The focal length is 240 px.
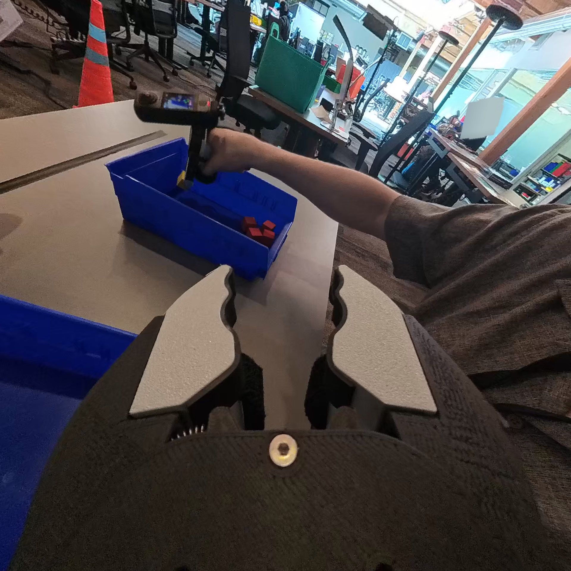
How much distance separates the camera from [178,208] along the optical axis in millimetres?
382

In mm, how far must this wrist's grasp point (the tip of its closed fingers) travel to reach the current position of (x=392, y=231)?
384

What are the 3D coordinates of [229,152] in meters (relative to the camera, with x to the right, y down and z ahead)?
(-0.097, -0.229, 0.412)

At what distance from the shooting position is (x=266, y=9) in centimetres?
491.2

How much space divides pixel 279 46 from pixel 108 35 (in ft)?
6.056

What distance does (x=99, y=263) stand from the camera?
14.59 inches

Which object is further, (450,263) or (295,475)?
(450,263)

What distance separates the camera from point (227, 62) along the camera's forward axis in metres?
1.798

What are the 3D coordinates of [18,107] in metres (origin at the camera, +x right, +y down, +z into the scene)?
(-1.801, -1.203, 1.616)

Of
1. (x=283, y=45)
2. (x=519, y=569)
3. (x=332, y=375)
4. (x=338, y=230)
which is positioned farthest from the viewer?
(x=338, y=230)

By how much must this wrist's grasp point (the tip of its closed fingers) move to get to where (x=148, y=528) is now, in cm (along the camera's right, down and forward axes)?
(-2.2, 5.0, -10.4)

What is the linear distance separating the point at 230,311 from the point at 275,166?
0.390m

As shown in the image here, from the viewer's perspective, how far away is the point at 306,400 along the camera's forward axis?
0.357 meters

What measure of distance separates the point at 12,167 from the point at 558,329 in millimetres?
839

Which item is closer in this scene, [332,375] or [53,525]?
[53,525]

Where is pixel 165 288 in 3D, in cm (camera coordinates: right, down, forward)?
(-19.4, 0.4, 38.7)

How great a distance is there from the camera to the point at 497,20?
8.005 ft

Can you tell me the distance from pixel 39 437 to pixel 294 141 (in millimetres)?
2007

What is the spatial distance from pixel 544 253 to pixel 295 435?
42.4 centimetres

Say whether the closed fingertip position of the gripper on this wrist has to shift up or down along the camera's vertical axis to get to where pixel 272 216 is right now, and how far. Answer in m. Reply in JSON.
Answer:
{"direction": "up", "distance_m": 0.153}

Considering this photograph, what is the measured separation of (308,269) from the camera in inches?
21.93

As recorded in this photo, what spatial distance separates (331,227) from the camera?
732 millimetres

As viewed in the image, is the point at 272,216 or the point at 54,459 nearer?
the point at 54,459

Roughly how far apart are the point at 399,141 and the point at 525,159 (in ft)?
13.108

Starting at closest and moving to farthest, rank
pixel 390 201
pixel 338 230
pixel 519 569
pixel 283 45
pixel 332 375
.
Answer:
1. pixel 519 569
2. pixel 332 375
3. pixel 390 201
4. pixel 283 45
5. pixel 338 230

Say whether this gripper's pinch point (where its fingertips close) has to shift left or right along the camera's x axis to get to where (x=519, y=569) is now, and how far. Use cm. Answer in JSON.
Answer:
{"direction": "right", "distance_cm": 3.6}

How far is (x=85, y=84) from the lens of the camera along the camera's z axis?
5.167 ft
